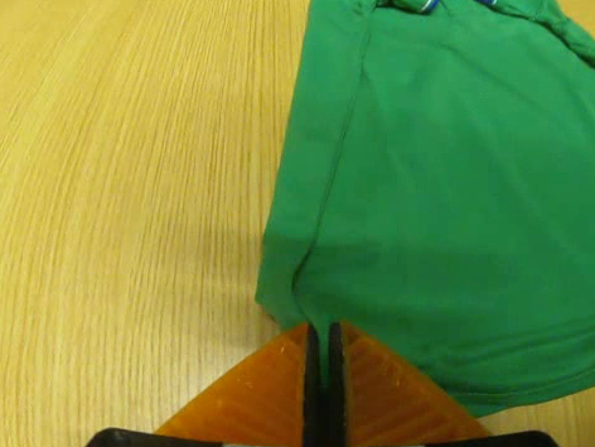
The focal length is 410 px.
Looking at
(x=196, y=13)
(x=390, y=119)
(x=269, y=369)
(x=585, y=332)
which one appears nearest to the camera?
(x=269, y=369)

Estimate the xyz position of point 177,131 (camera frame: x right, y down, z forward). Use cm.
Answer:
(-6.5, -5.5, 20.5)

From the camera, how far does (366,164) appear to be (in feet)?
0.61

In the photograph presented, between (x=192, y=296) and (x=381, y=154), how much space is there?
0.11 meters

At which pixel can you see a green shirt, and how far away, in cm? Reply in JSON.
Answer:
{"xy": [496, 176], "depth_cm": 18.2}

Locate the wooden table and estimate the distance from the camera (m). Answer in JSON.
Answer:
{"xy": [42, 187], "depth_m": 0.186}

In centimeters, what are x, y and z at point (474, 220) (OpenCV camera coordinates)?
(8.0, 0.0, 17.2)

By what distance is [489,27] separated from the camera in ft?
0.81

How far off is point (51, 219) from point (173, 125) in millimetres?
88

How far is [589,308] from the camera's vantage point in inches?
5.84

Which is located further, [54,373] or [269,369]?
[54,373]

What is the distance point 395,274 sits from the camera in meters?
0.16

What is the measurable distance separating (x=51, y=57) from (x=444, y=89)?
0.27 metres

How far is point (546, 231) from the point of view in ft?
0.55

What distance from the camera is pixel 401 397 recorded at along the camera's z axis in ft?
0.30

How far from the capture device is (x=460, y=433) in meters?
0.08

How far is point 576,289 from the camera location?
0.15 m

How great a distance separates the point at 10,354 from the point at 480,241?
224 millimetres

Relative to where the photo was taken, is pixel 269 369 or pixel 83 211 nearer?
pixel 269 369
